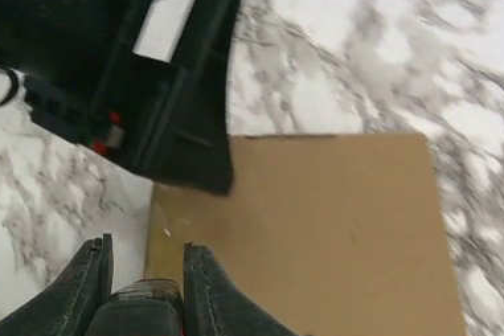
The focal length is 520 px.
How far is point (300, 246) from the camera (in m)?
0.32
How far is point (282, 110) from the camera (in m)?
0.45
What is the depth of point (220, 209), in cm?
33.5
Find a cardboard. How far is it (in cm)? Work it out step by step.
Pixel: (328, 232)
Edges: (150, 238), (445, 238)
Apparent size = 445 - 150 = 295 px
Real size ~ 17.9 cm
Depth = focal length * real size / apparent size = 520 * 17.9 / 295 = 31.6 cm
